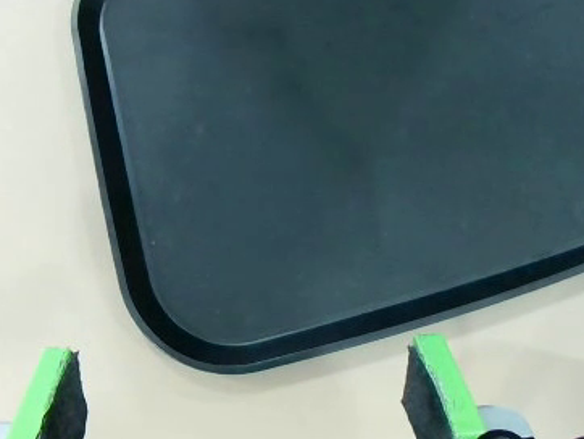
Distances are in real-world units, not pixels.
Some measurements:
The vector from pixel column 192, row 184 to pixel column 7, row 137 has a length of 12 centimeters.
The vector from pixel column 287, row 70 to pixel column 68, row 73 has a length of 13 centimeters.
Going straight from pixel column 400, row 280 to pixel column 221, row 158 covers 12 centimeters.
